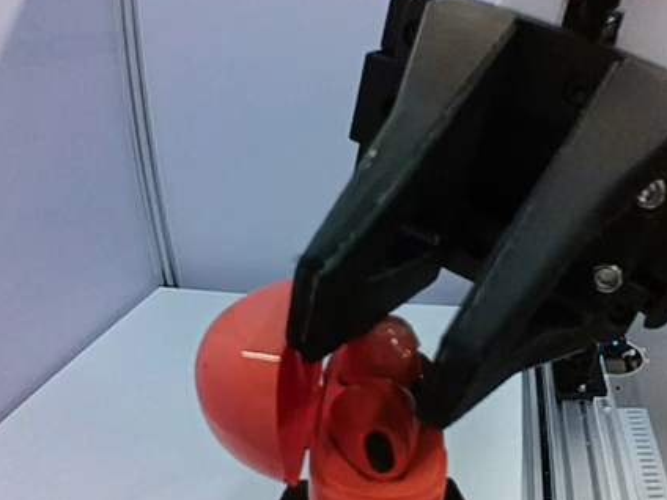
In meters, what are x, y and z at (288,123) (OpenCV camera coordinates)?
(-0.079, -0.220, 0.915)

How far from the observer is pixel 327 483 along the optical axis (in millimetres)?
69

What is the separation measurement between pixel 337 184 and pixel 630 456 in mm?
639

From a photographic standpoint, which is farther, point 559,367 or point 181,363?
point 181,363

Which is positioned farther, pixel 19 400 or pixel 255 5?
pixel 255 5

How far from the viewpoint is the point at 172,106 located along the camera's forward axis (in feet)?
3.172

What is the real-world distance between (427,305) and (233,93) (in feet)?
1.660

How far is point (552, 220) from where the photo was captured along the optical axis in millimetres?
68

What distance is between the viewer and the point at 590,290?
0.343 ft

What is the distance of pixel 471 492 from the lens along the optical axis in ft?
1.680

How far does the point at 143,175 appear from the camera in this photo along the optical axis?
1.017 metres

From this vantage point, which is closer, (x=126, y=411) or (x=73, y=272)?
(x=126, y=411)

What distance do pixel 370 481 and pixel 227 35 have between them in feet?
3.056

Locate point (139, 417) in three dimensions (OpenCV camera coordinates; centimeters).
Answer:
(-26.5, 22.8, 67.5)

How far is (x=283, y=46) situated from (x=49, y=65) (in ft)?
1.295

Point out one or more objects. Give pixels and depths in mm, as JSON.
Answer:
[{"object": "red charging case", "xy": [239, 392], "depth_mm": 77}, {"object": "red earbud", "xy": [381, 345], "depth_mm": 86}]

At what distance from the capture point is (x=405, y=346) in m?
0.087

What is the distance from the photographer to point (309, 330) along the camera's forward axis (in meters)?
0.074
